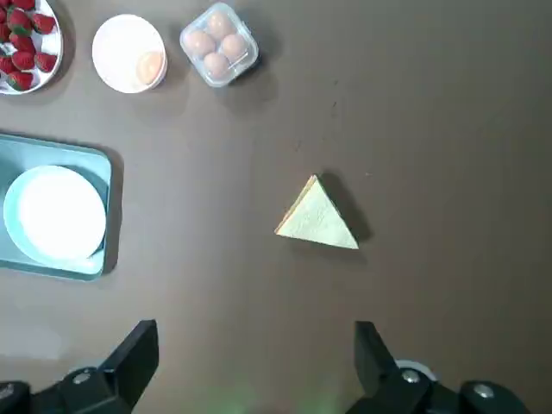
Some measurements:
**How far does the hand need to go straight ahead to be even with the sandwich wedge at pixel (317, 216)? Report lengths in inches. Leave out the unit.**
16.2

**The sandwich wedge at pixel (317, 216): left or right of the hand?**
right

